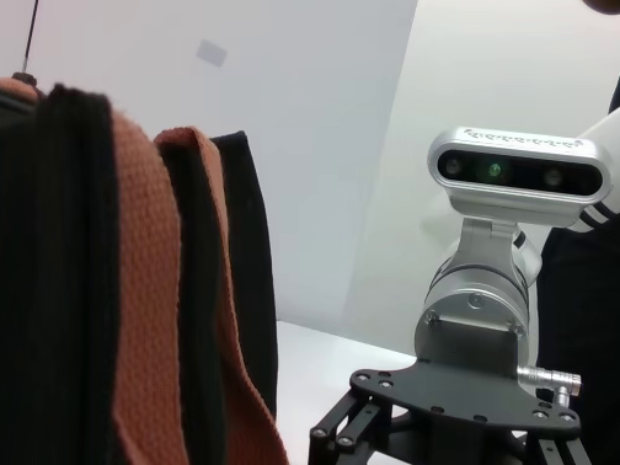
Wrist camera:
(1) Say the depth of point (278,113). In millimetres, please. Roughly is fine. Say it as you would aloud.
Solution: Eight hundred fifty-one millimetres.
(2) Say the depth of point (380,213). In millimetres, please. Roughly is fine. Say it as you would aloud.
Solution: One thousand nine hundred forty millimetres.
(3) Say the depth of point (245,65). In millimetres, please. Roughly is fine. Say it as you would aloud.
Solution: Eight hundred forty-one millimetres.
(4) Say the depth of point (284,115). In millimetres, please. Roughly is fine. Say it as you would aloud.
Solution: Eight hundred fifty-one millimetres.
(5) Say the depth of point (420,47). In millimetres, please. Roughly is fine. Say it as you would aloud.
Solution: One thousand eight hundred eight millimetres.
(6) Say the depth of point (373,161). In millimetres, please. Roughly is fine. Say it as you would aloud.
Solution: Eight hundred sixty millimetres.
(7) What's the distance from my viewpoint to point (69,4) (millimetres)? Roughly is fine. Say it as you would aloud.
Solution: Eight hundred forty-two millimetres.
